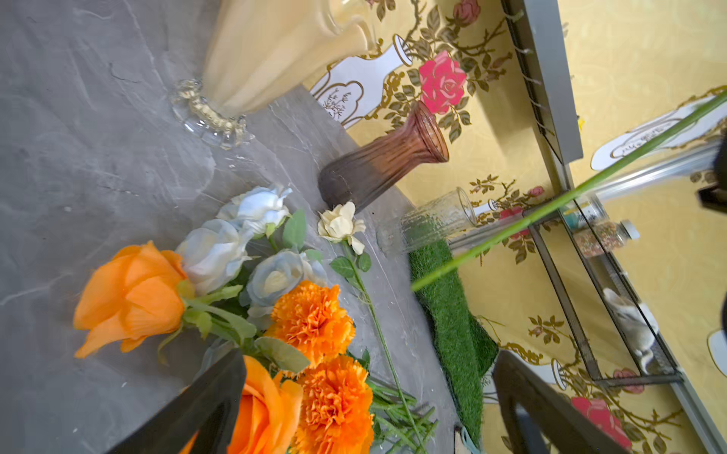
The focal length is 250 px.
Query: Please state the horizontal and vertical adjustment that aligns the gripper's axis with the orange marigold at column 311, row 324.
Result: Go 4.4 cm to the left and 7.8 cm down.
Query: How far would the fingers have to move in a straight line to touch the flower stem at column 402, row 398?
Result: About 38.9 cm.
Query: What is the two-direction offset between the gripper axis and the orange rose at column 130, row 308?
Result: The alignment correction needed for the orange rose at column 130, row 308 in the gripper's own frame is 15.2 cm to the left and 3.3 cm down.
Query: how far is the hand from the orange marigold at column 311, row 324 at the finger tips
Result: It's 12.6 cm.
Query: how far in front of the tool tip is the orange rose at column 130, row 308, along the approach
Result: That'd be 5.9 cm.
